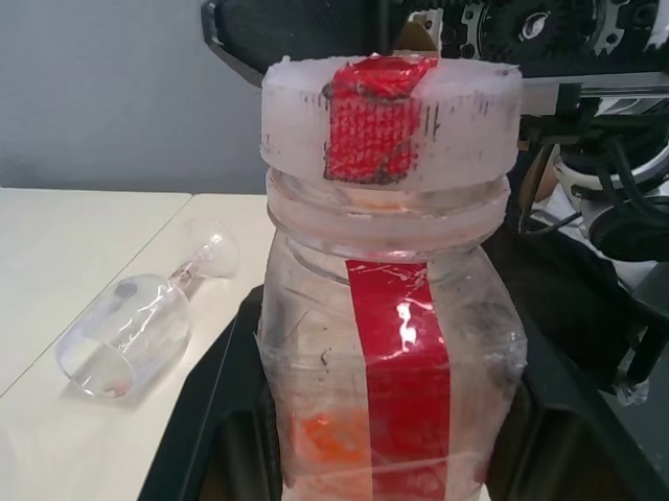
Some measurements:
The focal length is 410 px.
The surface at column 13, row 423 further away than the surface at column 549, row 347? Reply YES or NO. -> YES
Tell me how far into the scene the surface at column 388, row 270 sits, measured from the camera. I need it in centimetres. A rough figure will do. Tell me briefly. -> Close to 6 cm.
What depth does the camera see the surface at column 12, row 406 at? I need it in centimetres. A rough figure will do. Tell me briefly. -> Somewhere near 29 cm.
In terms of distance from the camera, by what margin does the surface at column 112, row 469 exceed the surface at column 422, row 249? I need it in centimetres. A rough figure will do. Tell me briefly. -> Depth difference is 18 cm.
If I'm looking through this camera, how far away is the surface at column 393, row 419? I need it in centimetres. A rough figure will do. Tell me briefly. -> I'd say 6 cm.
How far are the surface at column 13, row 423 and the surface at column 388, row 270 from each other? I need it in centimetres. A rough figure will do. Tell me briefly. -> Around 33 cm.
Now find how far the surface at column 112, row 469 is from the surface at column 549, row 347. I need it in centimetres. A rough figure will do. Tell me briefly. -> The distance is about 27 cm.
